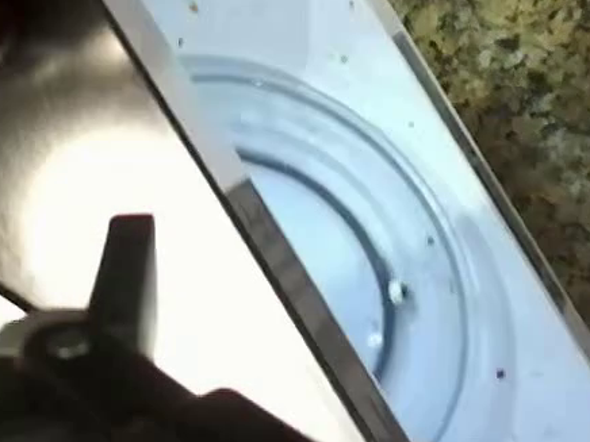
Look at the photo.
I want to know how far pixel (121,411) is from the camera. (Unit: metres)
In this image, the depth of pixel (121,411) is roughly 0.103 m.
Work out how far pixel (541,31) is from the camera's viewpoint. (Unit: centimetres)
Pixel (541,31) is at a depth of 50.7 cm.
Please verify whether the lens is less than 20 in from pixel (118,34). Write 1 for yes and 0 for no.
1
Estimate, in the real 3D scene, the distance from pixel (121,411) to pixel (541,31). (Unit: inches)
Pixel (121,411) and pixel (541,31) are 17.5 in apart.
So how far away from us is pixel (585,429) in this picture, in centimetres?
Pixel (585,429) appears at a camera distance of 50.5 cm.
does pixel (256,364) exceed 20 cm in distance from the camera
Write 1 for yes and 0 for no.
1
